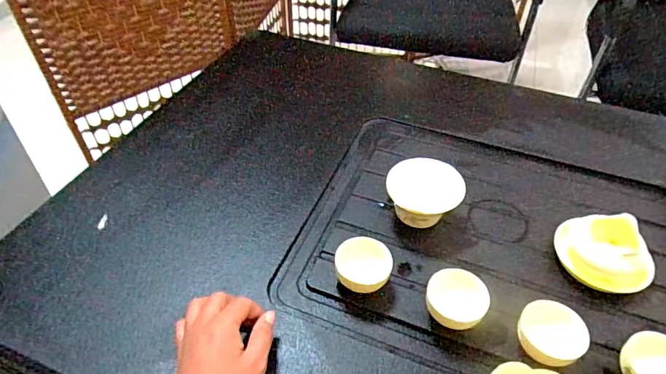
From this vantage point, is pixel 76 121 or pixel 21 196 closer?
pixel 21 196

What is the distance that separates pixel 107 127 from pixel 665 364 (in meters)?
1.164

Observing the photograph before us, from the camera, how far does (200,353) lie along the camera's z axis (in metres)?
0.375

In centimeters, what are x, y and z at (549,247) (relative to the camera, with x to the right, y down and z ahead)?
(25.8, 7.2, 53.7)

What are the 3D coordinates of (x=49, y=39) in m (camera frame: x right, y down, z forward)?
(-0.575, -0.300, 0.915)

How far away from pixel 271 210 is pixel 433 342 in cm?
24.5

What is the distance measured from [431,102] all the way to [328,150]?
0.725ft

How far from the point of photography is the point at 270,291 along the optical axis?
489 millimetres

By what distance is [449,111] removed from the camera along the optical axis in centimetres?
73.5

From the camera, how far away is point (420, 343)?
45.4 centimetres

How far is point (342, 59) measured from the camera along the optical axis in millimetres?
795

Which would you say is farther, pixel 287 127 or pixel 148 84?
pixel 148 84

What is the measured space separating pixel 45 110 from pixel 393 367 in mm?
920

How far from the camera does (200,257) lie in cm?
51.1

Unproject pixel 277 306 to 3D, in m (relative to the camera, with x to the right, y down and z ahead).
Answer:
(-0.059, 0.126, 0.475)

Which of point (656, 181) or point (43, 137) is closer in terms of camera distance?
point (656, 181)

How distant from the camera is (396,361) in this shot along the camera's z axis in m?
0.440

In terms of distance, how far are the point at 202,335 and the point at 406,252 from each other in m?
0.247

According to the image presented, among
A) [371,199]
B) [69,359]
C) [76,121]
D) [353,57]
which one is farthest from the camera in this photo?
[76,121]

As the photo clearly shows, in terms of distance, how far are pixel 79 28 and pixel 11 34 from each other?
0.138 m

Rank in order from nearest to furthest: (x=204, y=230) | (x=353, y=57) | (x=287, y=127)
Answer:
(x=204, y=230) < (x=287, y=127) < (x=353, y=57)

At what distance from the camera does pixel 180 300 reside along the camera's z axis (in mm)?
470

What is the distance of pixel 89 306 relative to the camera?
0.457m
